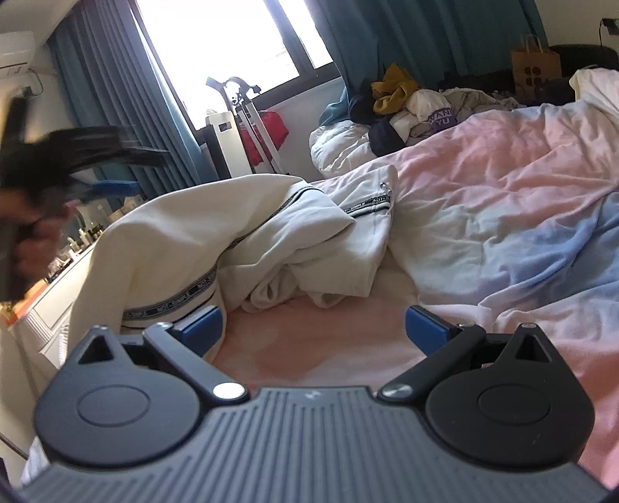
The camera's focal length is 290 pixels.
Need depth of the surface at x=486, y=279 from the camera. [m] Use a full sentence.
Relative to the camera, the surface at x=486, y=279 sits at a depth of 0.245m.
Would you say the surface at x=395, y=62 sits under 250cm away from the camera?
Yes.
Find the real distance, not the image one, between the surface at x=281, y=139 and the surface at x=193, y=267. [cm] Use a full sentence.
Going straight from the surface at x=281, y=139 to the surface at x=193, y=267 covers 133.3cm.
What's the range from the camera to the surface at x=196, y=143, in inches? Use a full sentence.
Relative to the camera, the surface at x=196, y=143 sits at a depth of 63.8in.
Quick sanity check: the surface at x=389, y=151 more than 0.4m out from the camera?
Yes.
